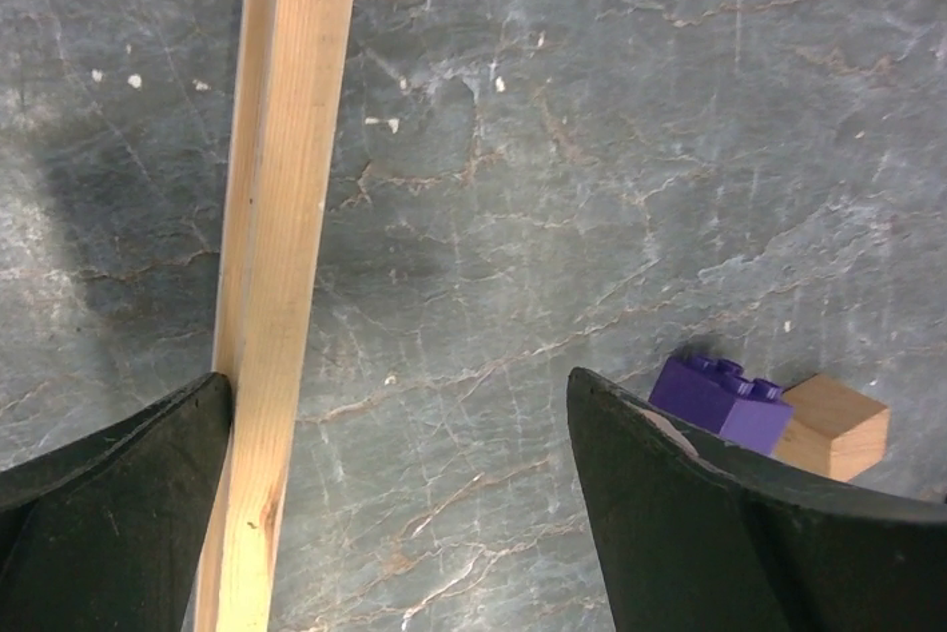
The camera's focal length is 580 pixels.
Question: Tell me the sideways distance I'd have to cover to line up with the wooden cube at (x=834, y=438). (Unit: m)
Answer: 0.169m right

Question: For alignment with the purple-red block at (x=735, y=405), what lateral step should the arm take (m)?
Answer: 0.112m right

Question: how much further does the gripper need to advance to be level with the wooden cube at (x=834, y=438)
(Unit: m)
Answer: 0.022m

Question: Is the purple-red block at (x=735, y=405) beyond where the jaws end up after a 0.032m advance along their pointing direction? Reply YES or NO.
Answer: NO

